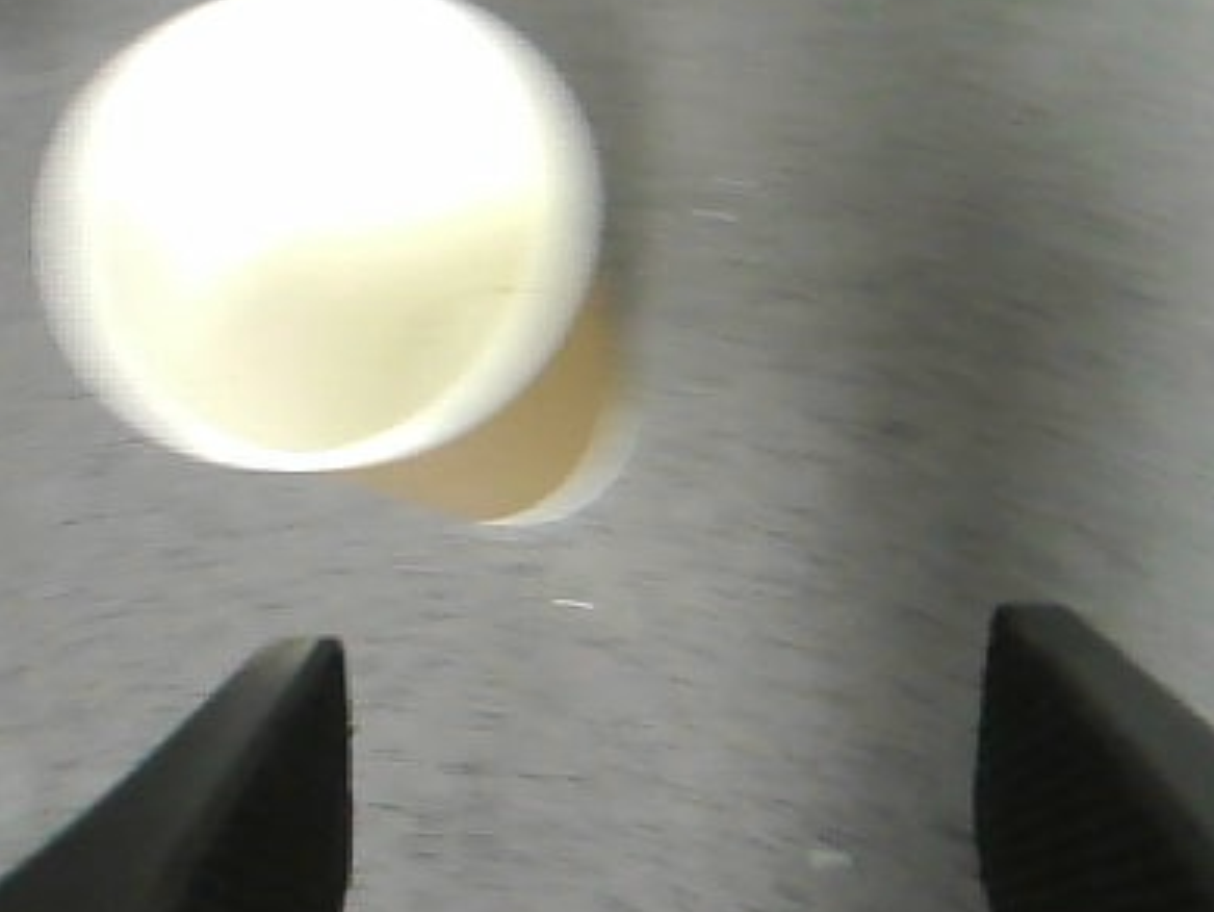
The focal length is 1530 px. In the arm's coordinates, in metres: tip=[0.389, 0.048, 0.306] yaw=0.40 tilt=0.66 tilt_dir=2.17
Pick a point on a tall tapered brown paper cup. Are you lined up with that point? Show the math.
Tall tapered brown paper cup: at (323, 198)
Going straight down, the gripper lands at: (793, 734)
Error right in the picture ≈ -0.083 m
Error up in the picture ≈ 0.097 m
Picture right, in the arm's axes = (cos(yaw), sin(yaw)) = (cos(0.40), sin(0.40)) = (0.921, 0.389)
Picture up, in the arm's axes = (-sin(yaw), cos(yaw)) = (-0.389, 0.921)
Move = error right · picture right + error up · picture up = -0.083 · (0.921, 0.389) + 0.097 · (-0.389, 0.921) = (-0.114, 0.057) m
Goal = tip + move = (0.389, 0.048) + (-0.114, 0.057) = (0.275, 0.105) m
Length of the move = √((-0.114)² + 0.057²) = 0.127 m
Lined up (within 0.02 m)? 0.127 ≥ 0.02, so no
